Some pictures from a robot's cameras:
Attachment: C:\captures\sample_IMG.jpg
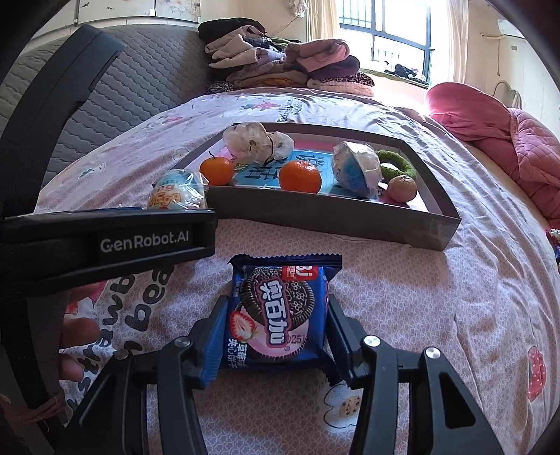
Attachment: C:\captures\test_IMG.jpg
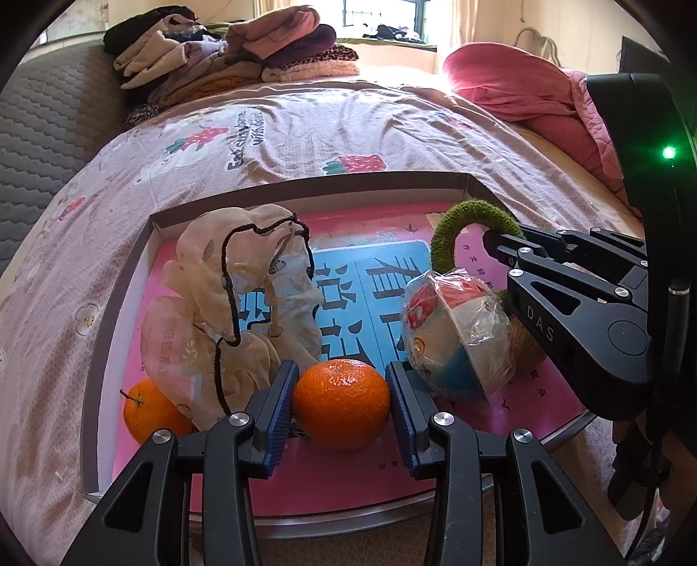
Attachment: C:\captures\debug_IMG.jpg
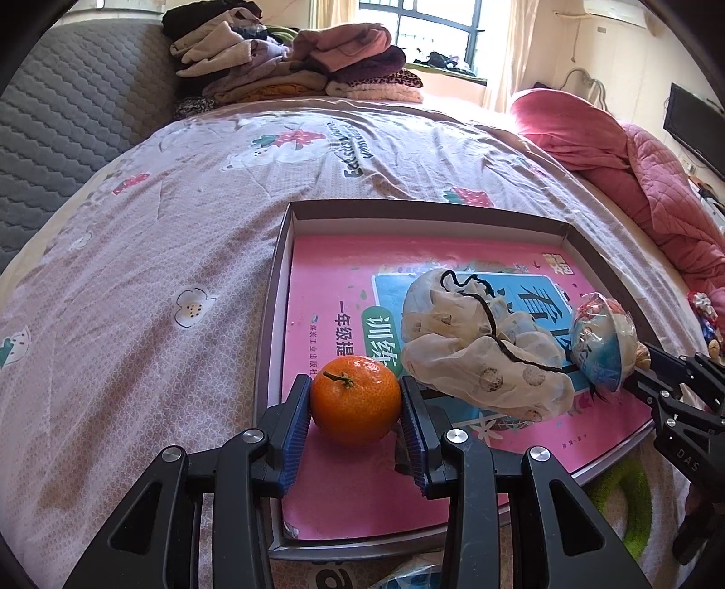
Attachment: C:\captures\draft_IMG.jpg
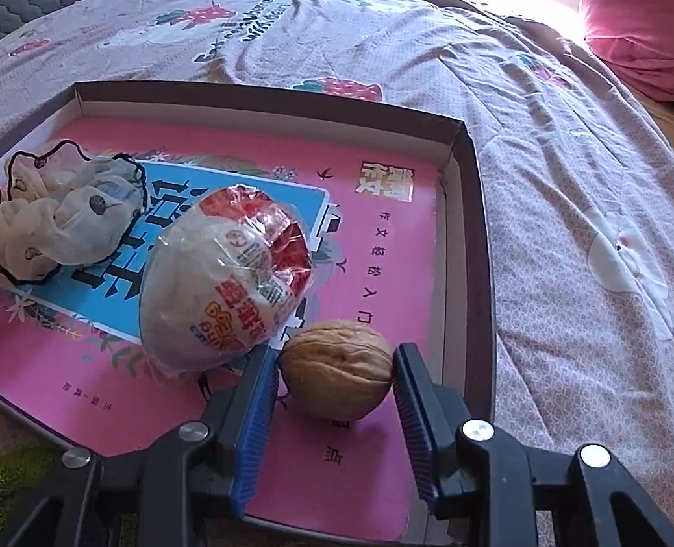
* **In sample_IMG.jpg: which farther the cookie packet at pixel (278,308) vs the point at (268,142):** the point at (268,142)
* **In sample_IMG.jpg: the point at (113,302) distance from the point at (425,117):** 84 centimetres
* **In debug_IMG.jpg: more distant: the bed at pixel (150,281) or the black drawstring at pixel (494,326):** the bed
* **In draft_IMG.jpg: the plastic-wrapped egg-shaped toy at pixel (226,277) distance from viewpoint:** 11 centimetres
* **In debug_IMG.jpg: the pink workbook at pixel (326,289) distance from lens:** 19 centimetres
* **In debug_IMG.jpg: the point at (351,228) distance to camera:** 22 centimetres
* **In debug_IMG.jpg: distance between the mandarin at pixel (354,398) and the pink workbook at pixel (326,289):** 10 centimetres
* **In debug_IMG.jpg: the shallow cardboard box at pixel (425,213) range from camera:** 23 centimetres
